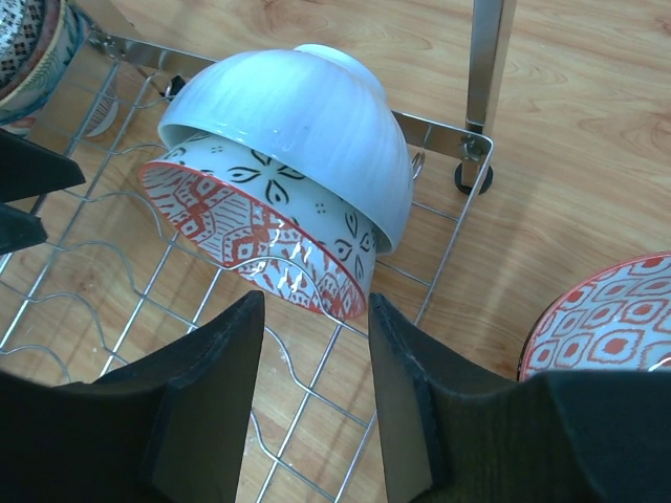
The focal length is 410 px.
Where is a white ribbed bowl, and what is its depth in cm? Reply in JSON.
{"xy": [306, 105], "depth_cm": 13.8}
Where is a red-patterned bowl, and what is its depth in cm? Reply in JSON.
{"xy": [609, 324], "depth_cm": 18.4}
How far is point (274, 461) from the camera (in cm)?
25.4
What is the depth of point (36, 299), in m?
0.332
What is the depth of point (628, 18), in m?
0.265
